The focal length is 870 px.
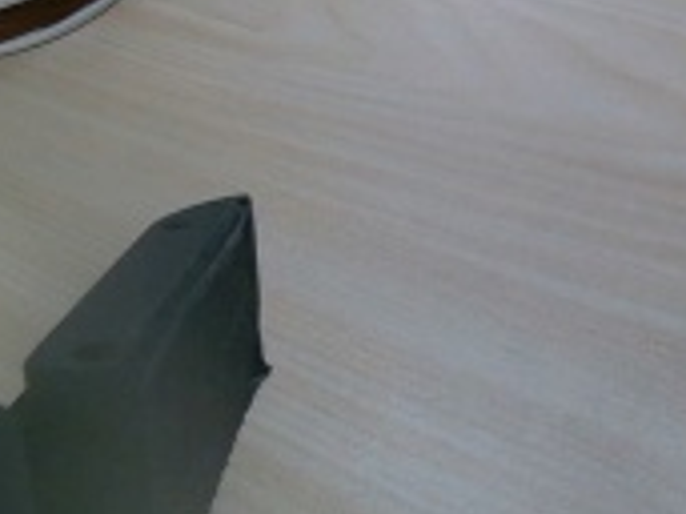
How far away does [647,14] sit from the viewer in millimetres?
205

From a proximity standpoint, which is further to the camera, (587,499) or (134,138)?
(134,138)

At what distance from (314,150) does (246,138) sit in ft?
0.060

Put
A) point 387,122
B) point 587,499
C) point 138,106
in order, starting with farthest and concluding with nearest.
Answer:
point 138,106 > point 387,122 > point 587,499

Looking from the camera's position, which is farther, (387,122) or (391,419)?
(387,122)

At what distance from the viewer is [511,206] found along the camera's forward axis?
7.15 inches

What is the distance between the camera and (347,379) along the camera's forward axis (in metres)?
0.168

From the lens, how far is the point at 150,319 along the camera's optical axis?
0.079 m

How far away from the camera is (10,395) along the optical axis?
184 mm

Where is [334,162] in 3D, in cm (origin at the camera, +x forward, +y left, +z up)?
(20.1, 0.1, 2.2)

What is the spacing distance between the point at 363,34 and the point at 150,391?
0.167 m

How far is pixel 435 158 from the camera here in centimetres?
19.4

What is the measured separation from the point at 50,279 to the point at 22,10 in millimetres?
86

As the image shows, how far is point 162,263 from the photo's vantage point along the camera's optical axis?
89 millimetres

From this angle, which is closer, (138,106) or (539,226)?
(539,226)

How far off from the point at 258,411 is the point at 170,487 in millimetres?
90

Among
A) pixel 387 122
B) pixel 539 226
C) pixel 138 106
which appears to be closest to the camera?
pixel 539 226

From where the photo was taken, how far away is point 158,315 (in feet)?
0.260

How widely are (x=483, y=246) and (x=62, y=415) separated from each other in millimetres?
119

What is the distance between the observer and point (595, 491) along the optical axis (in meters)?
0.145

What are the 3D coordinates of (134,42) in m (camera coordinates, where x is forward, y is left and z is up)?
(0.242, 0.056, 0.059)

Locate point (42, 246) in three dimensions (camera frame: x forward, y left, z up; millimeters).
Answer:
(206, 67, 3)
